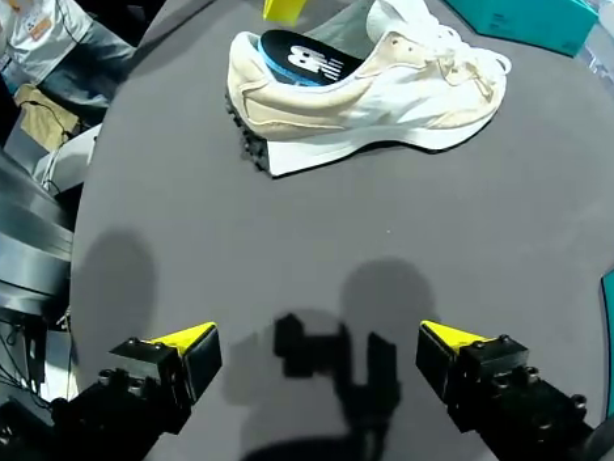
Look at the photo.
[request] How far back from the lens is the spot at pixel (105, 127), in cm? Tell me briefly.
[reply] From the viewpoint of this photo, the spot at pixel (105, 127) is 31.8 cm away.
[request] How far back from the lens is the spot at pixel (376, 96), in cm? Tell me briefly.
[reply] From the viewpoint of this photo, the spot at pixel (376, 96) is 17.6 cm away.
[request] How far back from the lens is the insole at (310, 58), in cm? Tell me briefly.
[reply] From the viewpoint of this photo, the insole at (310, 58) is 17.7 cm away.
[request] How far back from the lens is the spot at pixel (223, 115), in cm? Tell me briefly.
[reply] From the viewpoint of this photo, the spot at pixel (223, 115) is 28.6 cm away.
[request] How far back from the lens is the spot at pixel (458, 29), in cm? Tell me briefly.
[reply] From the viewpoint of this photo, the spot at pixel (458, 29) is 31.3 cm away.
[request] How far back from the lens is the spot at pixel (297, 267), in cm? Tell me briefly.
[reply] From the viewpoint of this photo, the spot at pixel (297, 267) is 22.2 cm away.
